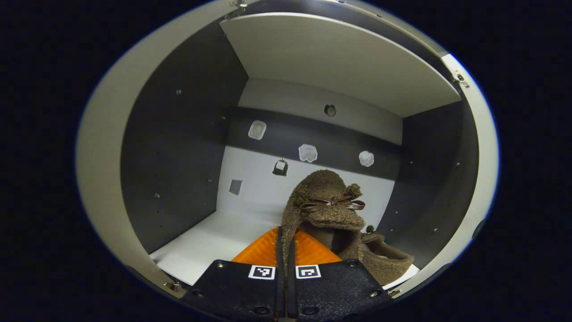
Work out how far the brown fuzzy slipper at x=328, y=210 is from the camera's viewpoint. 122 millimeters
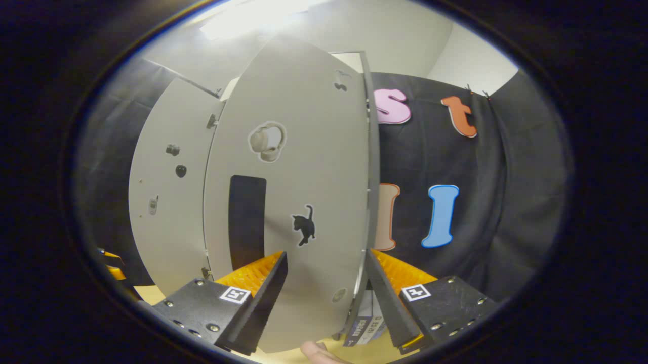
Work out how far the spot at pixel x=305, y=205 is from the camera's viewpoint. 210 millimeters
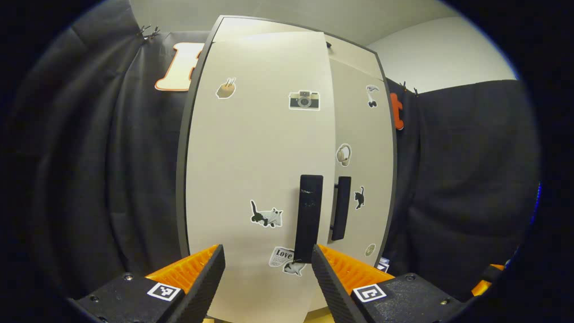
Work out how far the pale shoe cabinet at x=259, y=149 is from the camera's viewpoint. 268 millimeters
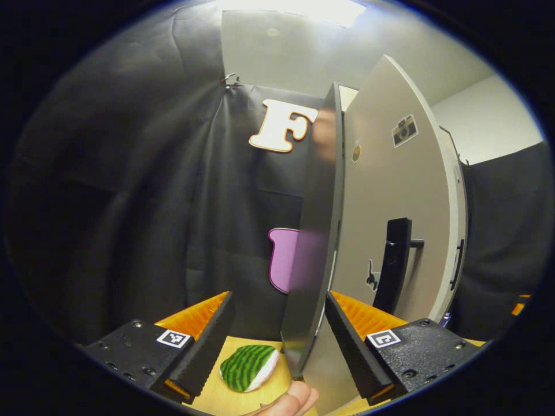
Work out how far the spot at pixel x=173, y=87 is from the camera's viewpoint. 335 millimeters
